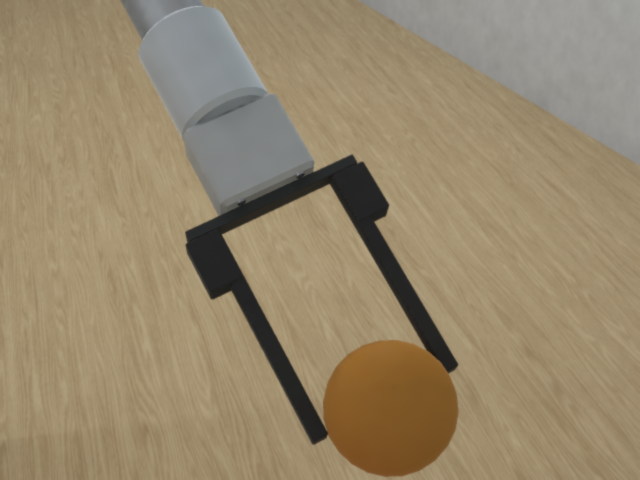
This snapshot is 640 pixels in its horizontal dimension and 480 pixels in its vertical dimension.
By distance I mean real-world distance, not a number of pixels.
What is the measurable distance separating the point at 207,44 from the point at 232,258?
0.116m

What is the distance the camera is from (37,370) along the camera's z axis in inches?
84.84

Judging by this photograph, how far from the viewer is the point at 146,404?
2074 millimetres

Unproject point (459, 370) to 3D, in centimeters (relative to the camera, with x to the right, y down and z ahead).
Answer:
(31.0, 29.0, 221.9)

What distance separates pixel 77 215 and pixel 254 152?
231.1 cm

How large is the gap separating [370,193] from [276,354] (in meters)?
0.099

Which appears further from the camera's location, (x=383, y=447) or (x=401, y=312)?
(x=401, y=312)

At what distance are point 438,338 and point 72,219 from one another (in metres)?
2.344

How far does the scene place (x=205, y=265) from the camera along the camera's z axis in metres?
0.502

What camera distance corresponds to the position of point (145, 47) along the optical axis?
1.763 feet

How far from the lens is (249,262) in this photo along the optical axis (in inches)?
101.13

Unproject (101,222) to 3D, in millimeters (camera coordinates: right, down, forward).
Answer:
(-594, -48, 2712)

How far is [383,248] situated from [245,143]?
0.295 feet

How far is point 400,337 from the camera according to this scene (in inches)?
91.18

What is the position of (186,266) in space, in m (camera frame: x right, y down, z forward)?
(-0.340, 0.068, 2.539)

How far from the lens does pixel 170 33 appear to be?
0.528 meters

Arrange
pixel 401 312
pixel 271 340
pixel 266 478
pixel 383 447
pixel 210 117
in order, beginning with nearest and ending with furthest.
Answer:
pixel 383 447
pixel 271 340
pixel 210 117
pixel 266 478
pixel 401 312

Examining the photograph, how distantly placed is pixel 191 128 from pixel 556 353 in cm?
189.8

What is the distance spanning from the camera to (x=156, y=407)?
2.068 meters

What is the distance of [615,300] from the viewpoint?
249.0 cm

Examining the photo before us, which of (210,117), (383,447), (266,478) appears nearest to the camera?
(383,447)

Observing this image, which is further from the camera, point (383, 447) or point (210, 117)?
point (210, 117)

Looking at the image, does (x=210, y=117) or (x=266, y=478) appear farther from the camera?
(x=266, y=478)
